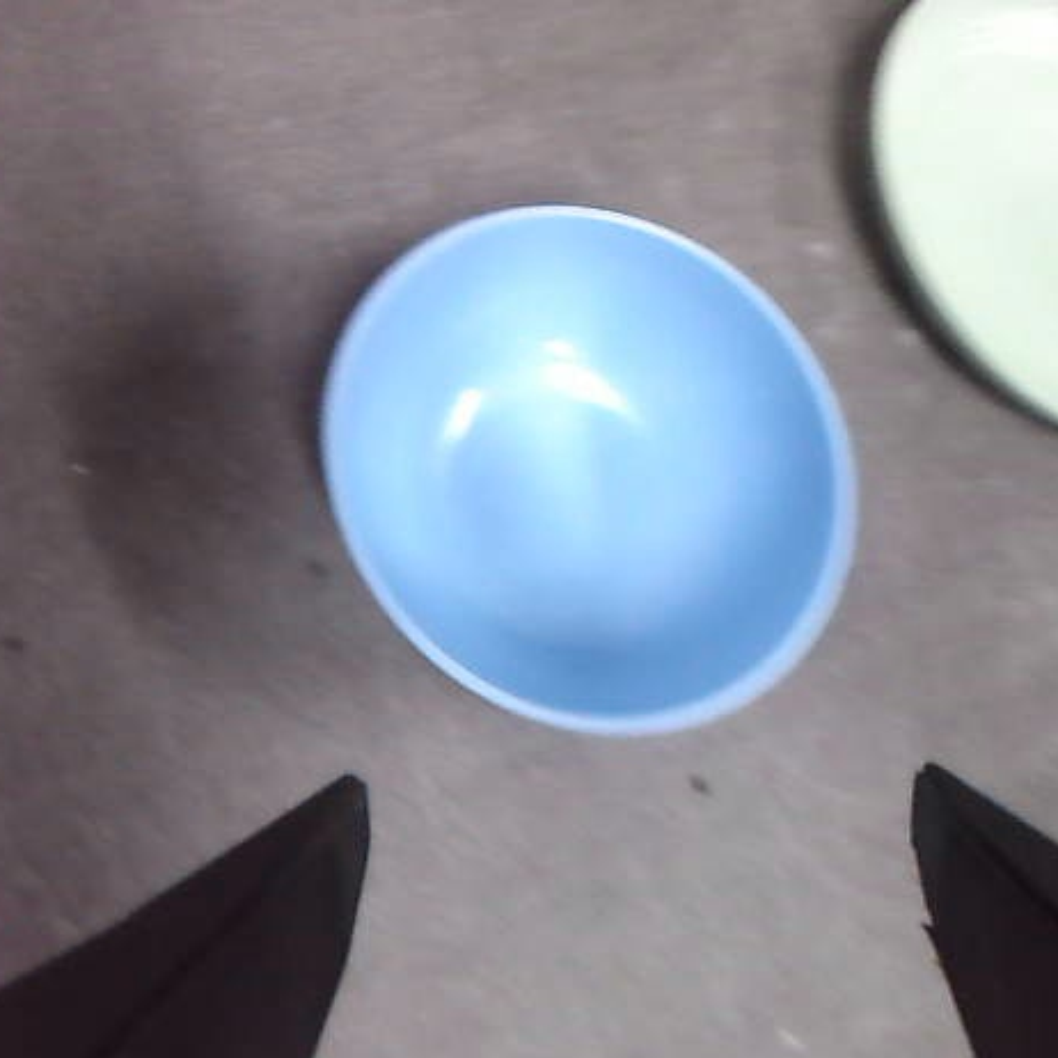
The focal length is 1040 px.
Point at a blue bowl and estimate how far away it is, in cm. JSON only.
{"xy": [589, 452], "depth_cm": 31.2}
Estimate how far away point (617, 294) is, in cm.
29.8
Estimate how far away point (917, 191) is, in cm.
37.7
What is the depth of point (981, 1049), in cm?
10.4
